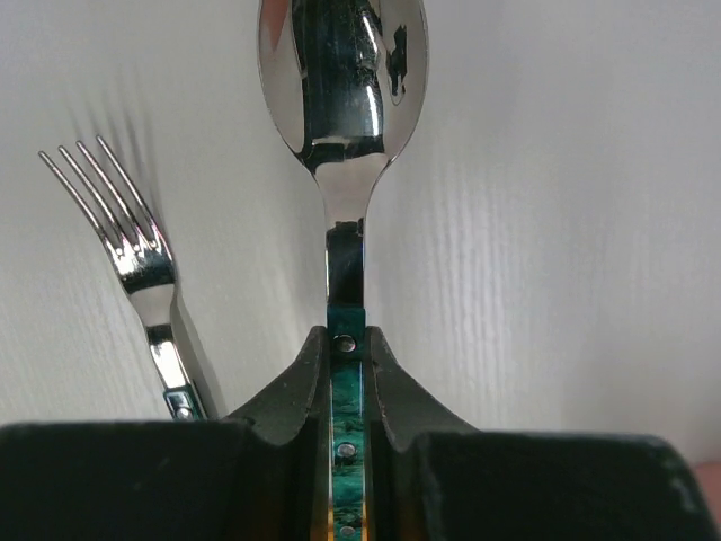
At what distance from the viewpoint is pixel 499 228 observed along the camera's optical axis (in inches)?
6.83

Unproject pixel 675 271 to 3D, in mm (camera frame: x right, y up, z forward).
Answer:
(130, 1, 181)

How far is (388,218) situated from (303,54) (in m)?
0.071

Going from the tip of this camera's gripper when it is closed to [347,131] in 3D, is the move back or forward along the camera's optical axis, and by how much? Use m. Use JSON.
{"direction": "back", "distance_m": 0.030}

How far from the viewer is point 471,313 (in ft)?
0.602

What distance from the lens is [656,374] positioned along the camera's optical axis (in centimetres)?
19.4

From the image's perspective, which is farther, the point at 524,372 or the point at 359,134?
the point at 524,372

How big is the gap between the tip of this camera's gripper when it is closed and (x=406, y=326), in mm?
42

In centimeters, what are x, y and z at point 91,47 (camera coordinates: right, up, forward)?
(-9.3, 7.8, 15.1)

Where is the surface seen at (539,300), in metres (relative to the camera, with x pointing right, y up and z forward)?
(0.074, -0.011, 0.183)

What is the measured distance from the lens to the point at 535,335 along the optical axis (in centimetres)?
18.7

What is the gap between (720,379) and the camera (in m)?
0.196

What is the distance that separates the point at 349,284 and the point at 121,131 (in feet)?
0.343

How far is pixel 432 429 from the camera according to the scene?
70mm

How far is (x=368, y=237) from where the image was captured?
0.567 feet

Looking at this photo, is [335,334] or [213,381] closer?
[335,334]

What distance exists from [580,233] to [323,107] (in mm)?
117

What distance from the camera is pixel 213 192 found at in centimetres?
16.6

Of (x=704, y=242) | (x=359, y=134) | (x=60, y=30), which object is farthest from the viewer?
(x=704, y=242)

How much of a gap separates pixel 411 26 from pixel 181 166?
0.096 metres

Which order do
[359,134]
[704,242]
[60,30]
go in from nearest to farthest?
[359,134], [60,30], [704,242]

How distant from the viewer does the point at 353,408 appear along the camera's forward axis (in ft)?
0.413

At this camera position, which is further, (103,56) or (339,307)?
(103,56)

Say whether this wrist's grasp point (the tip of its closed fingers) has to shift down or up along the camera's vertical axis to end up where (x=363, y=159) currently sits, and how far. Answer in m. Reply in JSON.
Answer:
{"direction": "up", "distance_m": 0.052}

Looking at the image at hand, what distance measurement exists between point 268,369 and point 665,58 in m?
0.192

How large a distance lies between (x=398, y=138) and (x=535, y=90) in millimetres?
71

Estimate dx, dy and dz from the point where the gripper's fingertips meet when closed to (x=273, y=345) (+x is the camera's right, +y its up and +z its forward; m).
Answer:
(-0.033, -0.010, 0.036)
